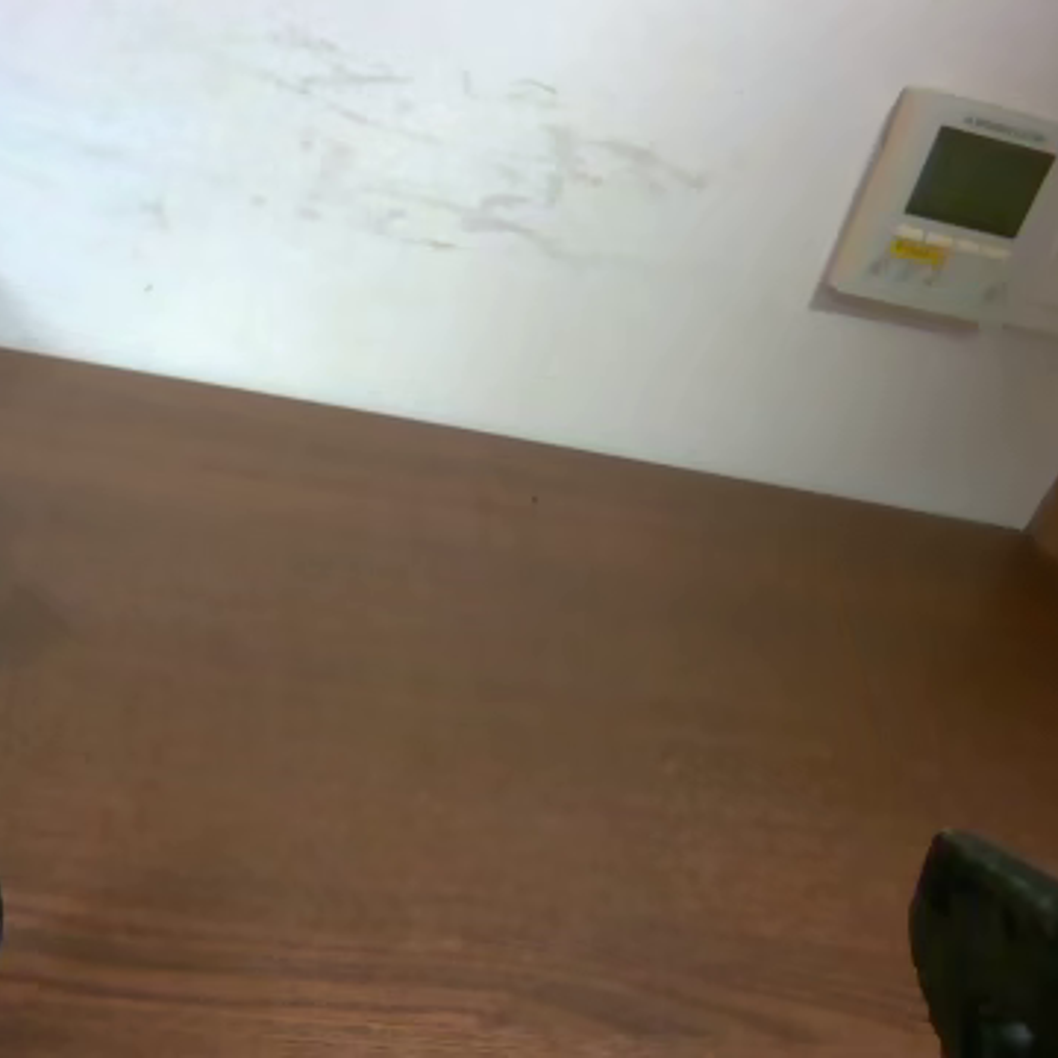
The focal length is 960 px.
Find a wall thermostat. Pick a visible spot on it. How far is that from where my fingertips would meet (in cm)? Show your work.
Where the fingertips would meet: at (450, 875), depth ≈ 9.5 cm
Wall thermostat: at (985, 239), depth ≈ 61.8 cm
Forward = object depth - fingertip depth = 61.8 - 9.5 = 52.3 cm
Right of the fingertips ≈ 34.8 cm
Down from the fingertips ≈ -22.1 cm
Straight-line distance = sqrt(forward^2 + right^2 + down^2) = sqrt(52.3^2 + 34.8^2 + (-22.1)^2) = 66.6 cm
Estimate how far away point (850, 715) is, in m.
0.45
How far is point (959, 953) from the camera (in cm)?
8.7
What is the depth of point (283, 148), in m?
0.55
